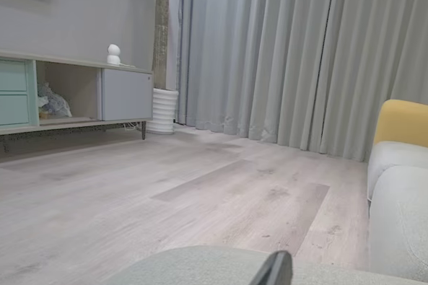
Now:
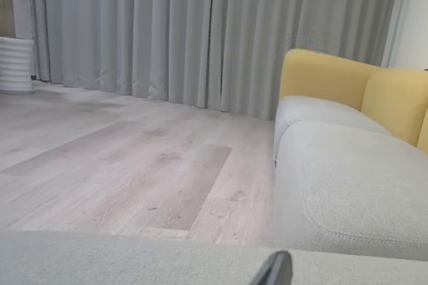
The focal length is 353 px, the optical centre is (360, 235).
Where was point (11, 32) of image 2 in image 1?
[163, 84]
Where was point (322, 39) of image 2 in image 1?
[417, 90]
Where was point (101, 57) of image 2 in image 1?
[227, 105]
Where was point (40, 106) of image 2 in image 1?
[179, 145]
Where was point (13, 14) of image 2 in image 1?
[165, 71]
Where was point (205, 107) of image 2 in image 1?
[307, 149]
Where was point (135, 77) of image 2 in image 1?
[252, 123]
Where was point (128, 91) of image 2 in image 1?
[245, 134]
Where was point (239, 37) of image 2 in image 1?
[342, 89]
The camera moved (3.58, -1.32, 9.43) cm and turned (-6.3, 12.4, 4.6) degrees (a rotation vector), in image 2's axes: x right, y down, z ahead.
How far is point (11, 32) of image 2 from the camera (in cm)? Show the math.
Same point in image 1: (163, 84)
Lens distortion: too large to triangulate
Estimated depth ≈ 220.4 cm
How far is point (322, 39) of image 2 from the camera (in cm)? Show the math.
Same point in image 1: (417, 90)
Lens distortion: small
Corrected for the turn = (417, 90) rotated by (6.3, -12.4, -4.6) degrees = (327, 42)
Shift in x = 327 - 322 = 5 px, too small to triangulate
Estimated depth ≈ 323.7 cm
